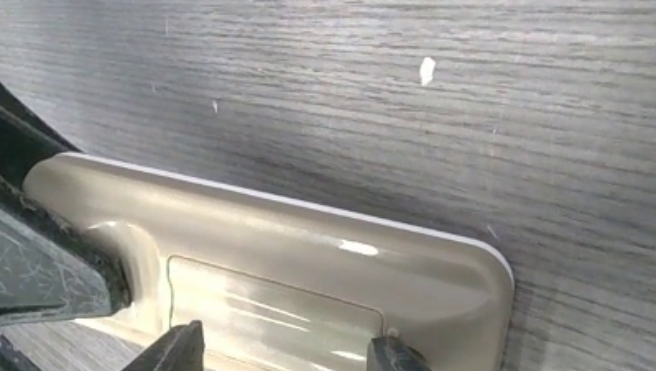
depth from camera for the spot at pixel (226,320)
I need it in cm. Around 16.5 cm.
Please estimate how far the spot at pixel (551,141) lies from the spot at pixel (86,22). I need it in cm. Around 18.8 cm.
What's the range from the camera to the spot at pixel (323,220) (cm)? Estimated at 15.3 cm.
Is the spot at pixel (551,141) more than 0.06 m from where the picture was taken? yep
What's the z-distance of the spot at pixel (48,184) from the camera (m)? It's 0.186 m away.
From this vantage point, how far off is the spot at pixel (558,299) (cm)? It's roughly 14.5 cm from the lens.
